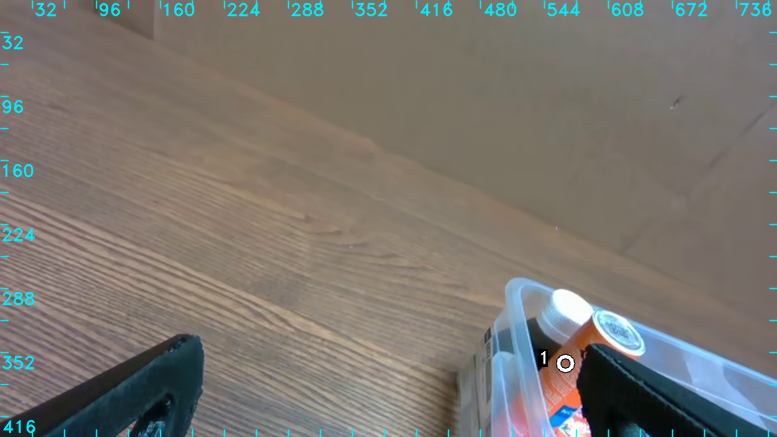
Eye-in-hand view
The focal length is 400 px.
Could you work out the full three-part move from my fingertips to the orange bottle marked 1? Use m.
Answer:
0.095 m right, 0.091 m down, 0.085 m forward
